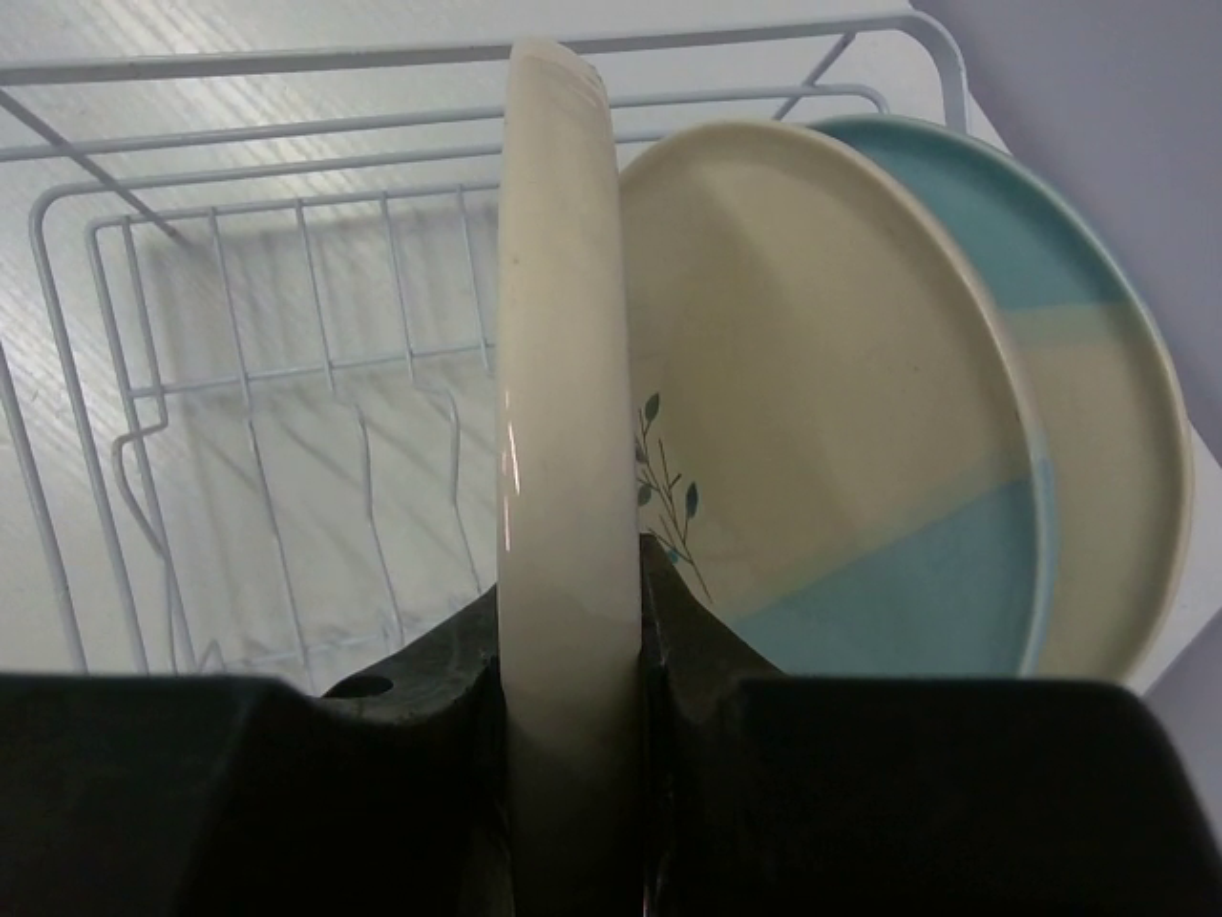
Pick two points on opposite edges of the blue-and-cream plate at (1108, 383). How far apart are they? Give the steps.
Real span: about 13.0 cm
Edges: (946, 134), (1154, 625)
Span in the image = sqrt((1154 - 946)^2 + (625 - 134)^2) = 533 px
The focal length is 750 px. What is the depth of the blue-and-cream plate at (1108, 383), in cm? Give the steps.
Depth = focal length * real span / span in the image = 750 * 13.0 / 533 = 18.3 cm
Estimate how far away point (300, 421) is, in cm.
30.5
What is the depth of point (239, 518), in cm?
30.4
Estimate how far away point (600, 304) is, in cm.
9.5
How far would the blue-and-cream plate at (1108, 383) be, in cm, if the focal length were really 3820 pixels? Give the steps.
Depth = focal length * real span / span in the image = 3820 * 13.0 / 533 = 93.2 cm
